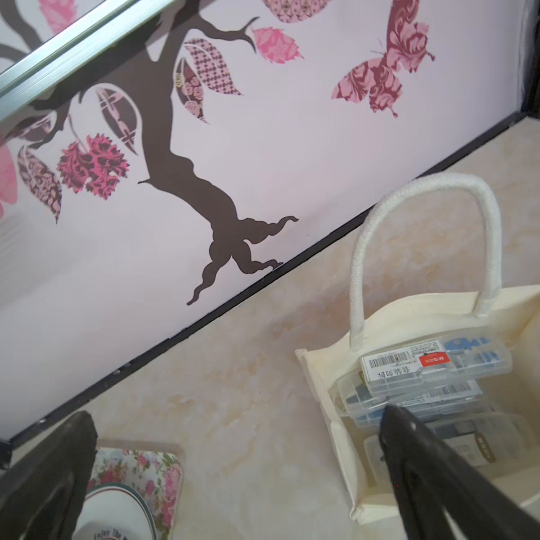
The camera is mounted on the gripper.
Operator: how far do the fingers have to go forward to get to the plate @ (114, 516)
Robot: 5.8 in along the approach axis.
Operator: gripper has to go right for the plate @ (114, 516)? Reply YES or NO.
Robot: NO
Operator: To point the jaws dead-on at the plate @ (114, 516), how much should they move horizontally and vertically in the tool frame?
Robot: Go 6.1 in left and 14.6 in down.
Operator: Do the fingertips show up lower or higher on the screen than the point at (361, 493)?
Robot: The fingertips are higher in the picture.
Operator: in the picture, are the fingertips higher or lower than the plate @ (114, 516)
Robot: In the picture, the fingertips appear higher than the plate @ (114, 516).
